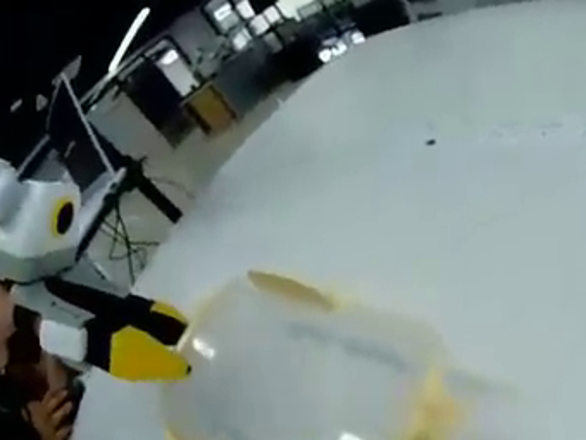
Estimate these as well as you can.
what depth is the surface at <109, 130> at
Answer in mm. No need to be exact. Write numbers in words.
five thousand one hundred fourteen millimetres
the depth at the surface at <504, 19> (mm)? No need to be exact. Write numbers in words.
five hundred fifty-one millimetres
For this image, determine the depth of the surface at <193, 171>. Answer in mm. No need to be exact. Write numbers in words.
four thousand three hundred seventy-nine millimetres
